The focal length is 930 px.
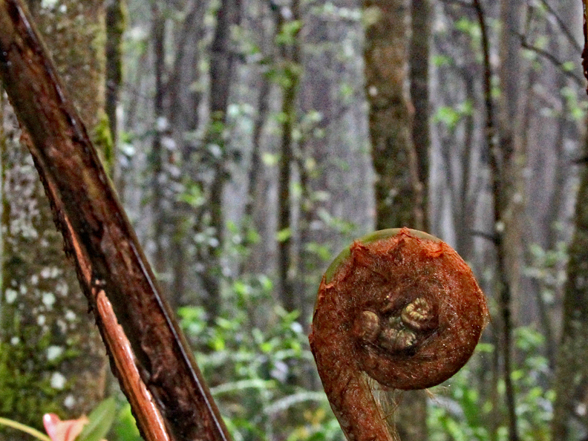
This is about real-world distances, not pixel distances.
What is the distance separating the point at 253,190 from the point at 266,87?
1070 mm

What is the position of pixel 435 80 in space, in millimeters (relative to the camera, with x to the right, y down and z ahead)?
(2711, -2670, 17952)

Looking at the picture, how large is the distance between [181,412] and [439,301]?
173mm

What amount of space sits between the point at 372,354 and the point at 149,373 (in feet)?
0.45

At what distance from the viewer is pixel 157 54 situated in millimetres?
7556

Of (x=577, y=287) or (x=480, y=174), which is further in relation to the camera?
(x=480, y=174)

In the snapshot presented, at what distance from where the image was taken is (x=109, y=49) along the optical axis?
4.26 m

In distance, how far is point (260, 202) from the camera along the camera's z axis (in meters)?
14.2

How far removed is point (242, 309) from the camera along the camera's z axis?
26.9 feet

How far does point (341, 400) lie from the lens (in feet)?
1.86

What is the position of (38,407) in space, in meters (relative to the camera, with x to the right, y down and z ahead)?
(-0.62, 0.46, 2.29)

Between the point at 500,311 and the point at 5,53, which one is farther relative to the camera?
the point at 500,311

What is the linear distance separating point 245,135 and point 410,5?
307 inches

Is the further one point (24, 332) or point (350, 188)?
point (350, 188)

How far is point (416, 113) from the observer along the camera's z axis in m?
5.27

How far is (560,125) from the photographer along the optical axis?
11.3 meters

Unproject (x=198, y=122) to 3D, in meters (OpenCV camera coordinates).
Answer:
(-1.07, -1.10, 10.67)

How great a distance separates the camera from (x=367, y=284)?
0.58m

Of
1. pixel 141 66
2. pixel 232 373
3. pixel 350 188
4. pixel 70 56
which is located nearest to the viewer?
pixel 70 56

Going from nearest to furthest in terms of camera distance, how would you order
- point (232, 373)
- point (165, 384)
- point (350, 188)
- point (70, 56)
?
point (165, 384)
point (70, 56)
point (232, 373)
point (350, 188)

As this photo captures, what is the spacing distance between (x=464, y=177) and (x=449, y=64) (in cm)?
121

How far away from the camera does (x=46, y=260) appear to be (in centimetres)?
226

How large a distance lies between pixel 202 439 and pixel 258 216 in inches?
541
